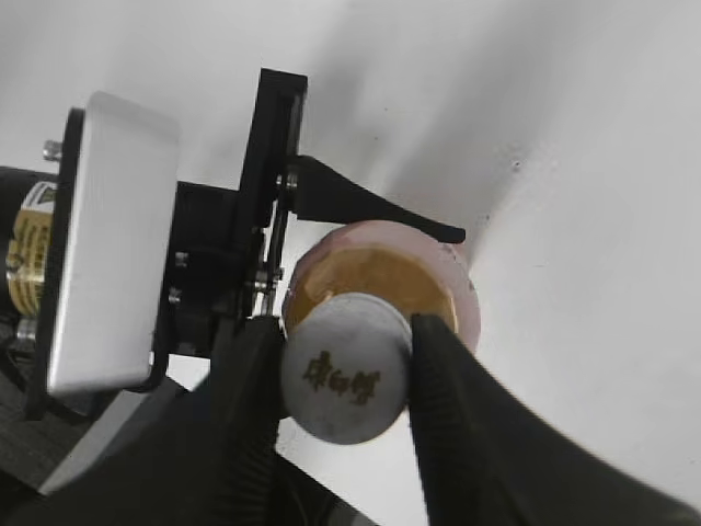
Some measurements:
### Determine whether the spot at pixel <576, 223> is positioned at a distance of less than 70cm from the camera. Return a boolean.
true

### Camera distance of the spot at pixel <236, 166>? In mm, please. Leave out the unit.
319

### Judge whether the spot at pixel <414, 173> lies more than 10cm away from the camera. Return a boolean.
true

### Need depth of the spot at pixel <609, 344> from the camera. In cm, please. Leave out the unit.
30.6

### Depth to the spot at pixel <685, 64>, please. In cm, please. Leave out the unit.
27.7

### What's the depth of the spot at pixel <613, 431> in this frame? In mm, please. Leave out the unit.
313

